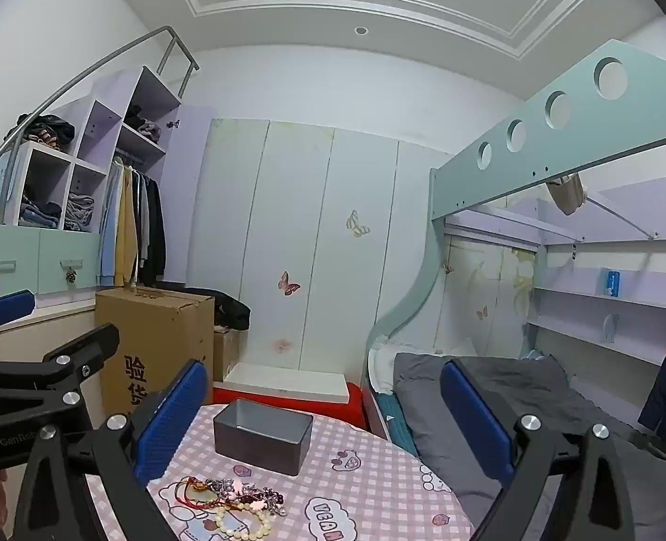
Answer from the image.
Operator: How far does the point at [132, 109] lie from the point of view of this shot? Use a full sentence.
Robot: From the lens, the point at [132, 109] is about 1.06 m away.
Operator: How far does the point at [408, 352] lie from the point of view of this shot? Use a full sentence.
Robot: From the lens, the point at [408, 352] is about 1.55 m away.
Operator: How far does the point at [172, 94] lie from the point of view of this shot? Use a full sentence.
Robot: From the lens, the point at [172, 94] is about 1.28 m away.
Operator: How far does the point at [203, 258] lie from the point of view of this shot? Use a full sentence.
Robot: From the lens, the point at [203, 258] is about 1.55 m away.
